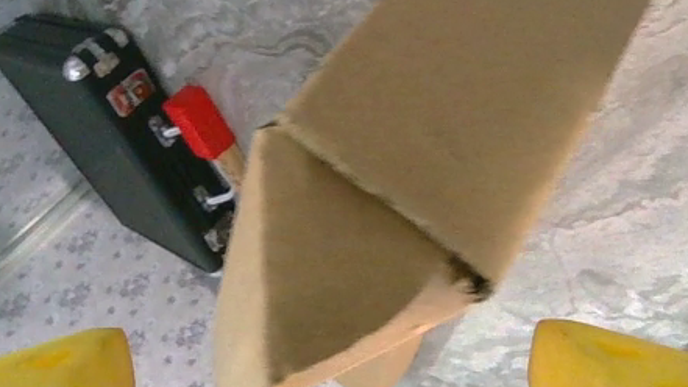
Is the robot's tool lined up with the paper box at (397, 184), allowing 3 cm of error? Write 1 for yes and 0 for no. 1
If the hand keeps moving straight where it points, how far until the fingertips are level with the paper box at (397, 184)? 30 mm.
